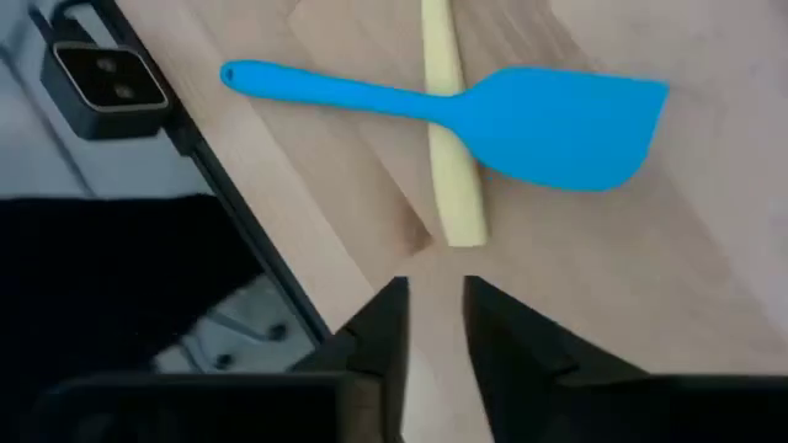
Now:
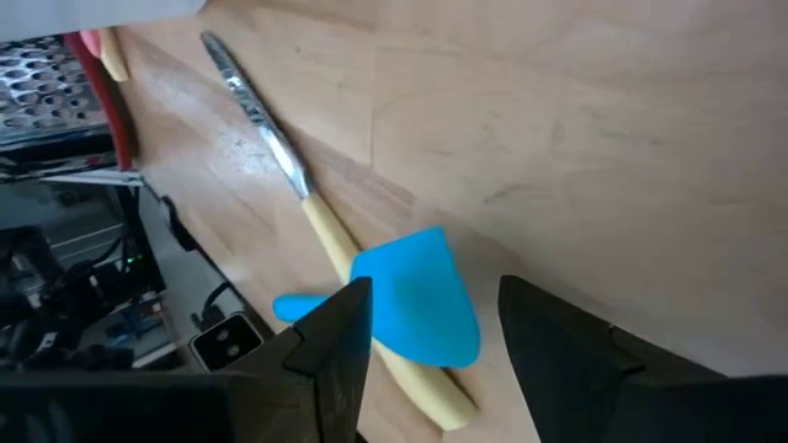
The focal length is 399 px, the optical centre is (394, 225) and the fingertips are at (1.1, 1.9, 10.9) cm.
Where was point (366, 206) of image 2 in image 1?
[505, 27]
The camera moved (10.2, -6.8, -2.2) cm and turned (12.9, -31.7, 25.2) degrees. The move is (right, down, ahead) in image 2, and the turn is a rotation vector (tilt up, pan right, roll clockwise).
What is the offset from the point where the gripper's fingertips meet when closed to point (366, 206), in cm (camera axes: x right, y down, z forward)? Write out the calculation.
Match in image 1: (505, 27)
Lens distortion: small
With the camera's turn undone = (505, 27) rotated by (-12.9, 31.7, -25.2) degrees = (669, 4)
Parallax in x = 669 - 366 = 303 px
Pixels from centre = 669 - 394 = 275 px
Depth = (focal length * move right - pixels from centre * move ahead) / parallax = (399 * 10.2 - 275 * (-2.2)) / 303 = (4069.8 - (-605)) / 303 = 4674.8 / 303 = 15.4 cm
Right of the camera = (x - centre x) * depth / focal length = (366 - 394) * 15.4 / 399 = -1.1 cm
Down from the camera = (y - centre y) * depth / focal length = (206 - 225) * 15.4 / 399 = -0.7 cm
Offset = (right, down, depth) - fingertips = (-1.1, -0.7, 15.4) - (1.1, 1.9, 10.9) = (-2.2, -2.6, 4.5) cm
Would the fingertips close on that exact spot? no
